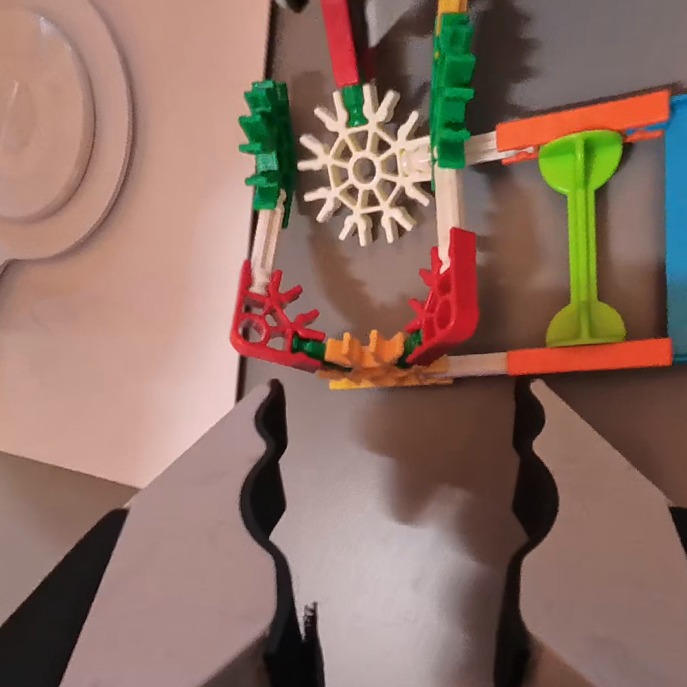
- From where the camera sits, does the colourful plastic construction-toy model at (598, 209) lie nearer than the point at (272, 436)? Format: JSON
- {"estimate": false}
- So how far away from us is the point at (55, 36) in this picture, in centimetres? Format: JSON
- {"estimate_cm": 19.6}
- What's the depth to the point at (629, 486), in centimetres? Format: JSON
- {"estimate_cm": 8.7}
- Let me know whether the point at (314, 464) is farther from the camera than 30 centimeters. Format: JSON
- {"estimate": false}
